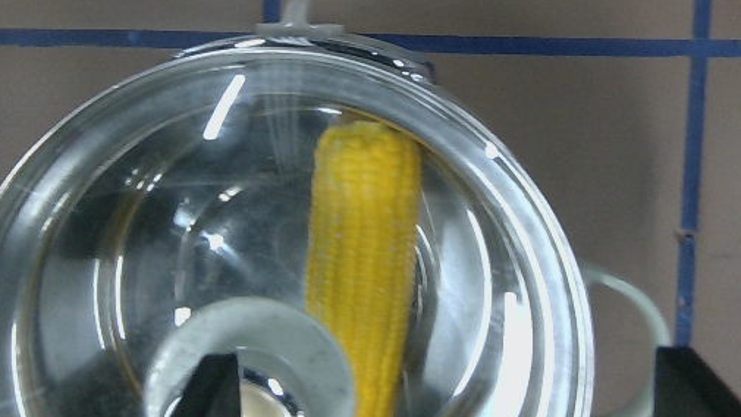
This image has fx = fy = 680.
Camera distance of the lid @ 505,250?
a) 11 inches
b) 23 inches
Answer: a
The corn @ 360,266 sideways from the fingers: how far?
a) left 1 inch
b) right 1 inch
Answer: a
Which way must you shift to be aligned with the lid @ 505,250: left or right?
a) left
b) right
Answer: b
